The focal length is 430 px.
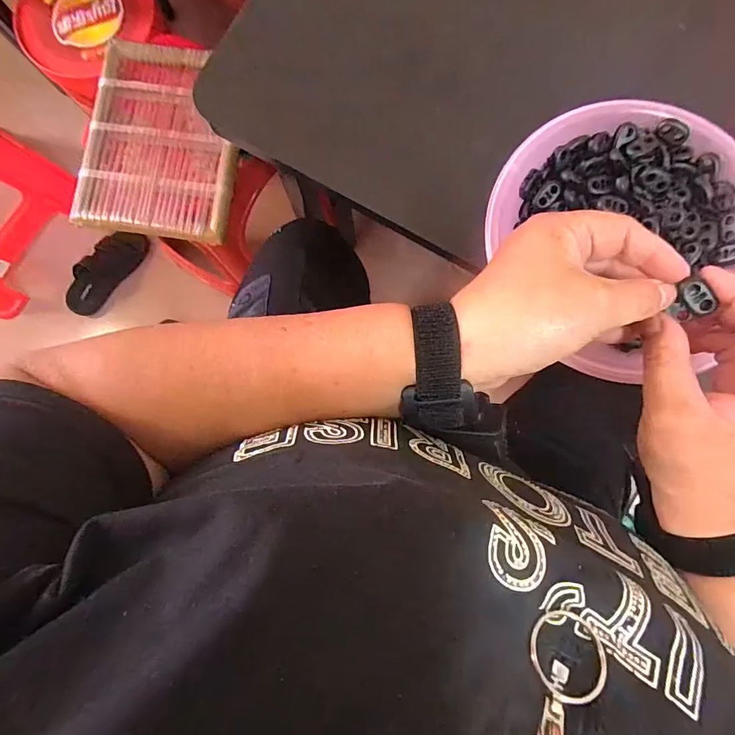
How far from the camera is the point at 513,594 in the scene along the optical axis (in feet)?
0.53

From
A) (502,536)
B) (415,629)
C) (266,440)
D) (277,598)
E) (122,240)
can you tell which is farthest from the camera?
(122,240)

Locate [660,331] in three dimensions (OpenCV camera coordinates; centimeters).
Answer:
(15.5, -1.9, 22.7)

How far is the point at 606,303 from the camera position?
19.5 cm

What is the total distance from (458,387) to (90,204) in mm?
676

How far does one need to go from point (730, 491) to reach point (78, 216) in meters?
0.80

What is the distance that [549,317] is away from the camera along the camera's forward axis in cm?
19.6

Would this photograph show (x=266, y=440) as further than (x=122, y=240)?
No

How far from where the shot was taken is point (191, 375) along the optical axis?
0.21 meters

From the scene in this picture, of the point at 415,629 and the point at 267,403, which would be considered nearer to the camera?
the point at 415,629

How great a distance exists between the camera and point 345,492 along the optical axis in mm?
148

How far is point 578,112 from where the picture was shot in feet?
0.98

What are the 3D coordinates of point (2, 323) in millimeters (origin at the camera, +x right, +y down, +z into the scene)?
(-882, -106, 1041)

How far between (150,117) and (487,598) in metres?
0.77

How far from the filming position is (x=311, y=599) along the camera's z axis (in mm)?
126

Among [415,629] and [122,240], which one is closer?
[415,629]

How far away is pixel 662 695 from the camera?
0.16 metres

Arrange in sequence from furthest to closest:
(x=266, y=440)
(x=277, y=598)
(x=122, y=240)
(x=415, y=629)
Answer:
1. (x=122, y=240)
2. (x=266, y=440)
3. (x=415, y=629)
4. (x=277, y=598)

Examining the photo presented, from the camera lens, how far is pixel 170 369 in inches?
8.37

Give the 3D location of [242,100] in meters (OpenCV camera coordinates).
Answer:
(-0.099, -0.211, 0.340)

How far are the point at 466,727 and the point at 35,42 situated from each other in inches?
44.55

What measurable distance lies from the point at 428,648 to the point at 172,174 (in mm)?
708

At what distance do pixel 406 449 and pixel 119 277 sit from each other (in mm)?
1112
